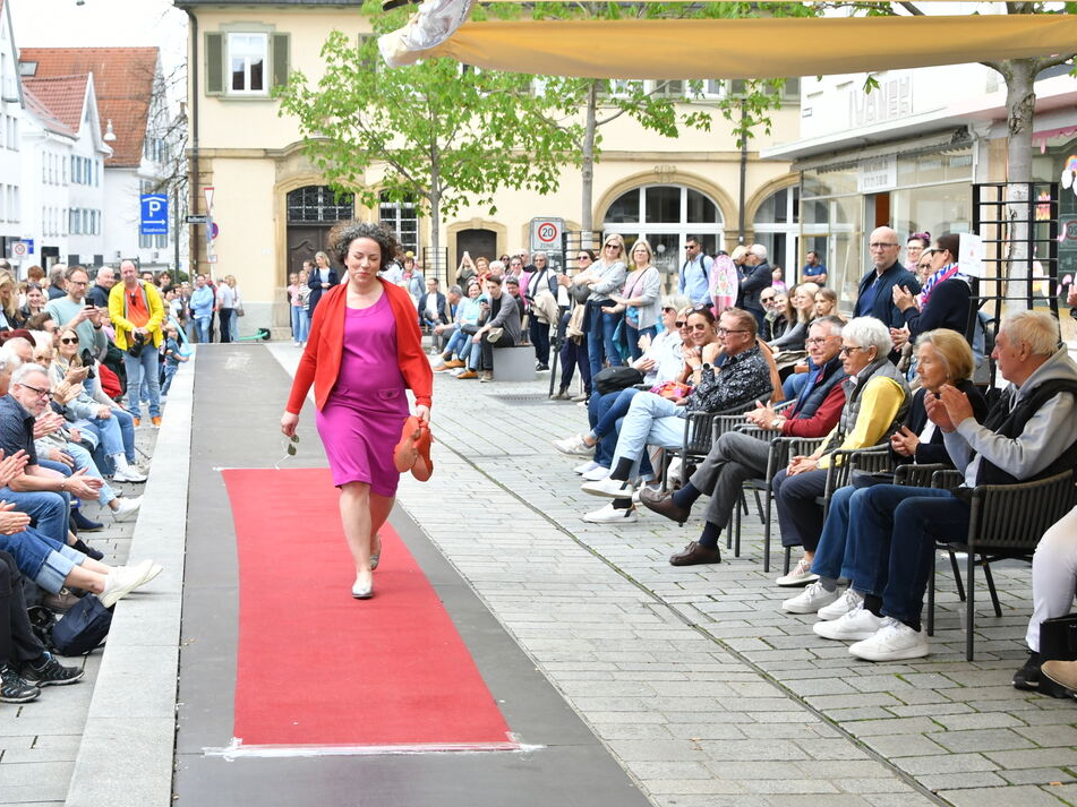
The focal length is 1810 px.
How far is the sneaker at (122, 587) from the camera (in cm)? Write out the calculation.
Edges: (104, 606), (145, 570)
Actual span across the view ≈ 24.0 cm
Span in pixels = √((145 - 104)² + (606 - 570)²) = 55 px
Distance from the camera = focal length × actual span / span in pixels = 1810 × 24.0 / 55 = 789.8 cm
